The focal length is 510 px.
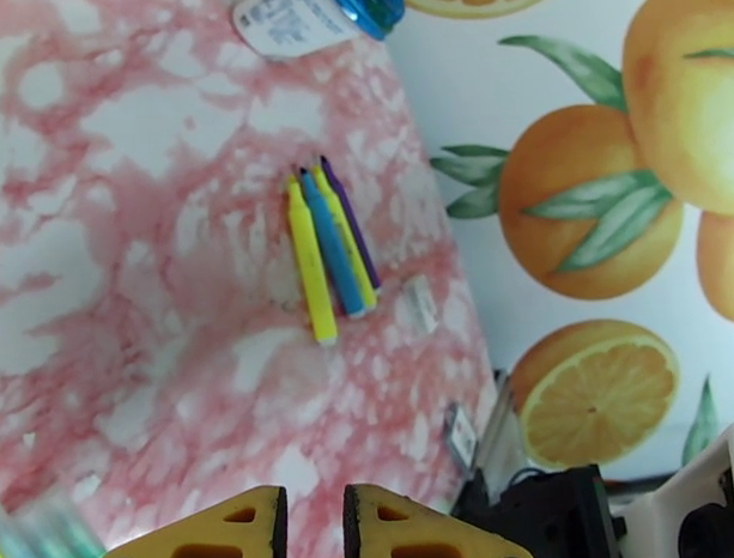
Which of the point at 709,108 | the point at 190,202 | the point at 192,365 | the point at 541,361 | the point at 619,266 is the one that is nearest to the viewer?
the point at 192,365

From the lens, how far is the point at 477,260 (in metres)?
0.721

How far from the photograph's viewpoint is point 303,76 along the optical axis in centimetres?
41.1

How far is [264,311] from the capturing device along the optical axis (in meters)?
0.320

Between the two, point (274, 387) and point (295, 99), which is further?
point (295, 99)

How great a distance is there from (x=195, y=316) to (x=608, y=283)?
0.574 m

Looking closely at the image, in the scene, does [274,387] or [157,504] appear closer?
[157,504]

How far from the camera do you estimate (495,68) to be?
0.610m

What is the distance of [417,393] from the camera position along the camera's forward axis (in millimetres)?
483

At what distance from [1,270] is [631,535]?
0.860ft

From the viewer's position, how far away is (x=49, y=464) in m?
0.177

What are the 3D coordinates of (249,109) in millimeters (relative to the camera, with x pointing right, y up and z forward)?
(-82, 121, 343)

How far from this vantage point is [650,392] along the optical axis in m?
0.673

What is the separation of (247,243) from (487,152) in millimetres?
442

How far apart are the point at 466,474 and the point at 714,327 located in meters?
0.420

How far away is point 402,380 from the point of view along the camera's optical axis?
1.521ft

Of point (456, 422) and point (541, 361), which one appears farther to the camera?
point (541, 361)

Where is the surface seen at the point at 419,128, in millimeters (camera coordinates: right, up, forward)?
(75, 207, 685)

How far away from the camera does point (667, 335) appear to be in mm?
633

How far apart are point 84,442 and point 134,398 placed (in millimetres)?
37

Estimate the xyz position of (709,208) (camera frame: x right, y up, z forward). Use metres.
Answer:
(0.460, 0.084, 0.546)

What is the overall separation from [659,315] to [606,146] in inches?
9.81

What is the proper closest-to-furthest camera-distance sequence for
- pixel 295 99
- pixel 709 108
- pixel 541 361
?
1. pixel 295 99
2. pixel 709 108
3. pixel 541 361
